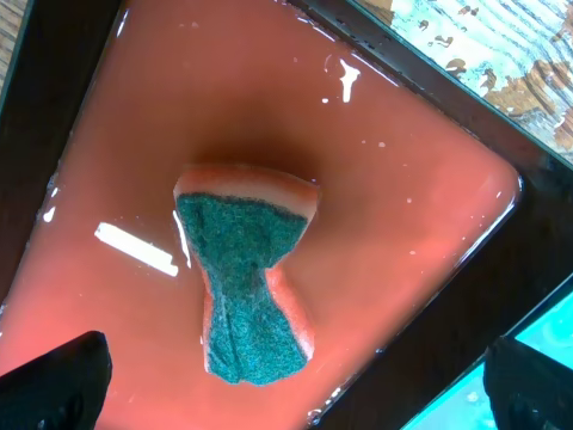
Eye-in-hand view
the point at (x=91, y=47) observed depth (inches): 5.2
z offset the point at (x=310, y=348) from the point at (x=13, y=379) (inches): 4.2
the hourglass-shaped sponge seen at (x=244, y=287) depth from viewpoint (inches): 6.0
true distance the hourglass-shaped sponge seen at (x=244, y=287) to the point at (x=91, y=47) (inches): 4.0
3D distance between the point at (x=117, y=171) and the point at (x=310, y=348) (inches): 4.4
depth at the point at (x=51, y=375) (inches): 2.9
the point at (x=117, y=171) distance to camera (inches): 6.2
